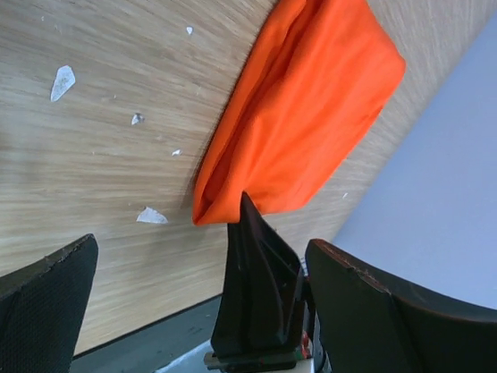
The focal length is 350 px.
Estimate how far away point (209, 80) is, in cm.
21.1
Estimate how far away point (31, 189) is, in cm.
16.8
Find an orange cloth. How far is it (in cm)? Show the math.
Position in the image: (323, 70)
Edges: (227, 222), (364, 0)
Size in the image = √((364 − 227)² + (222 − 0)²) = 261 px
Physical size ≈ 18.7 cm
Depth = focal length × physical size ÷ size in the image = 350 × 18.7 ÷ 261 = 25.1 cm
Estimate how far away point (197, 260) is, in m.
0.354
